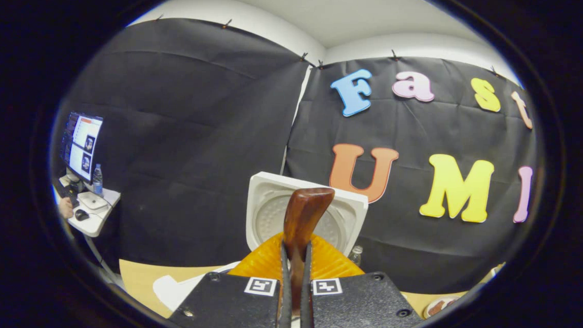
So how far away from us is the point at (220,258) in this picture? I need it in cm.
About 83cm.
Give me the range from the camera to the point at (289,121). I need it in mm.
The depth is 1061mm.
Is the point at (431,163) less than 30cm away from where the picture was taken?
No.
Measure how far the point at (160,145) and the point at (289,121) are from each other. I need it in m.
My estimate is 0.80m.
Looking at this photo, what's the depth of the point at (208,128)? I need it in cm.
The camera is 79cm from the point at (208,128).
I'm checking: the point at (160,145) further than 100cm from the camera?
No.
